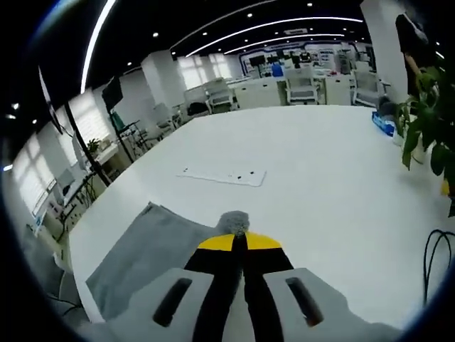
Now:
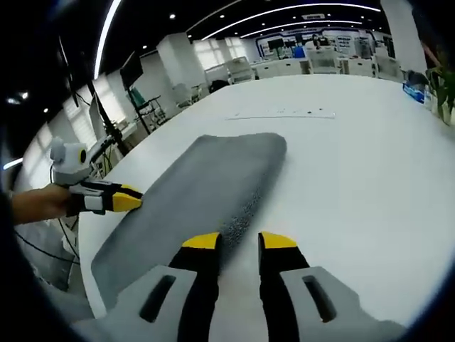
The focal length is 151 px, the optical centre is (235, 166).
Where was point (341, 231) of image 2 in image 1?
hidden
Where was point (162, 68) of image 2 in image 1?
[145, 86]
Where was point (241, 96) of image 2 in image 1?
[199, 140]
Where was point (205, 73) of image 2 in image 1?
[185, 95]
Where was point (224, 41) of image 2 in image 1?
[208, 58]
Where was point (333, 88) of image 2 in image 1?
[284, 133]
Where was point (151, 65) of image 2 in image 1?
[135, 83]
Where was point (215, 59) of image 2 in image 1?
[198, 77]
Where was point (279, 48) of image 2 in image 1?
[260, 65]
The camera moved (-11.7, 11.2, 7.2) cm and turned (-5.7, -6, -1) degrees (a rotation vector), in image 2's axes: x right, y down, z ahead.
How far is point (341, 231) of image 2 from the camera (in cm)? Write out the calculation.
Match in image 1: hidden, so can't triangulate
Estimated depth ≈ 10.8 cm
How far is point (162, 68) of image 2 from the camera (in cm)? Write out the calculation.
Match in image 1: (145, 86)
Lens distortion: too large to triangulate
Estimated depth ≈ 378.8 cm
